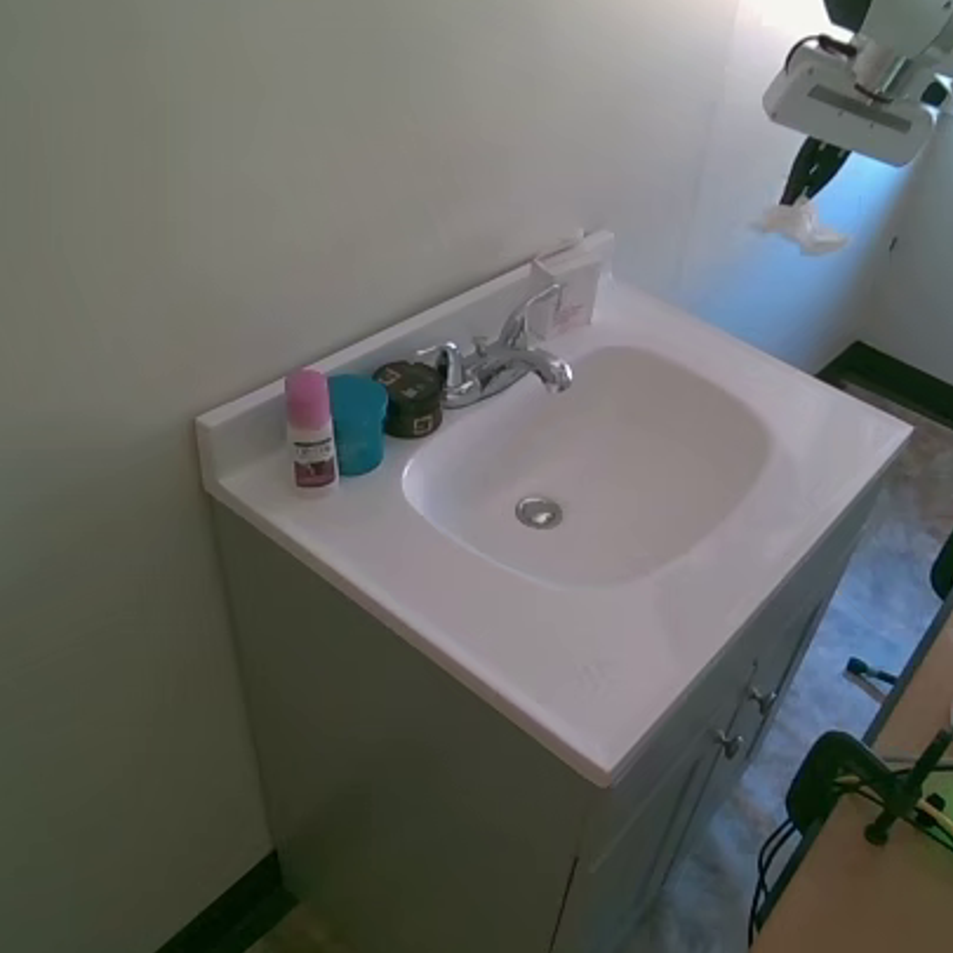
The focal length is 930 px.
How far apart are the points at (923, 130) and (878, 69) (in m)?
0.116
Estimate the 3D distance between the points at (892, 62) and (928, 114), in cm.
9.6
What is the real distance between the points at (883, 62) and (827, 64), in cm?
5.6
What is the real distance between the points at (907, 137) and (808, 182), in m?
0.115
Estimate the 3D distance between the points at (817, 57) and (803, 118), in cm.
6.3
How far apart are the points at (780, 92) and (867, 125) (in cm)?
11.6
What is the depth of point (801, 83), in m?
0.975
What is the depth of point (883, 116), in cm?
102.4
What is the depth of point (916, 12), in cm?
83.1
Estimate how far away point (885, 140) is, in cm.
104.5
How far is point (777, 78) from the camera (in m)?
0.991
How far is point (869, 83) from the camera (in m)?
0.968
